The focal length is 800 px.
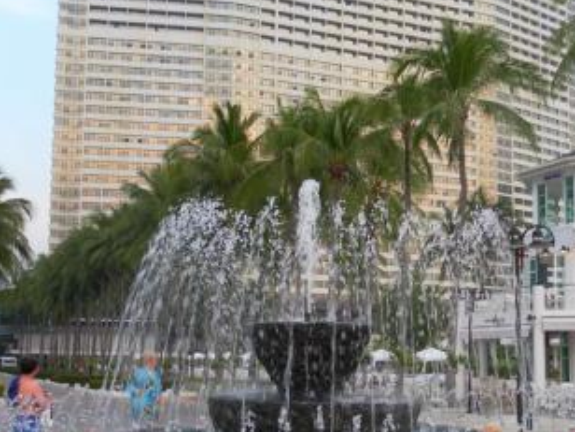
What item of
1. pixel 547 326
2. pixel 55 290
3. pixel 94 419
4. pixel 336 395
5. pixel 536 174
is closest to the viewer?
pixel 336 395

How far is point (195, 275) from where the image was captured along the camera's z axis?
30391 millimetres

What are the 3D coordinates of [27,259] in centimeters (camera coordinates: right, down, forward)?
(-1535, 260, 4834)

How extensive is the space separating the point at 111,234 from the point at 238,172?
19.0 meters

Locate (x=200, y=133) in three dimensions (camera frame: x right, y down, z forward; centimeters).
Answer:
(-385, -365, 3650)

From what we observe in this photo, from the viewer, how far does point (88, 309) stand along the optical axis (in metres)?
67.0

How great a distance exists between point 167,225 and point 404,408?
945 inches

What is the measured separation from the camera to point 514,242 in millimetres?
19301

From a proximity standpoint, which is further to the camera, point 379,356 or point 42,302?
point 42,302

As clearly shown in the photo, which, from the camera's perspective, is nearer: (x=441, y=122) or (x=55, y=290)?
(x=441, y=122)

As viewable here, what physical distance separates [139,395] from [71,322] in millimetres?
65527

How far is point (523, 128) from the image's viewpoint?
26276mm

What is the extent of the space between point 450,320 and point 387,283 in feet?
61.1

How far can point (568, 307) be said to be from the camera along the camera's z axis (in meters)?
30.6

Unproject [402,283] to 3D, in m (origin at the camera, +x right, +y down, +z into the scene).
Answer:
(3.20, 1.87, 21.89)

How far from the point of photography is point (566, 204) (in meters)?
34.7

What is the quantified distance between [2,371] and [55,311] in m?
11.0

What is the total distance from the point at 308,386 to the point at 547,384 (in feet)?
82.4

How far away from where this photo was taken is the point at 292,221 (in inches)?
1319

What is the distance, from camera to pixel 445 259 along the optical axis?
26.1 meters

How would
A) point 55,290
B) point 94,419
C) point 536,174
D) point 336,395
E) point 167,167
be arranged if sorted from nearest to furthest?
point 336,395, point 94,419, point 536,174, point 167,167, point 55,290

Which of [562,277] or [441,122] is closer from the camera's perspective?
[441,122]

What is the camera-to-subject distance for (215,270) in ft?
98.1
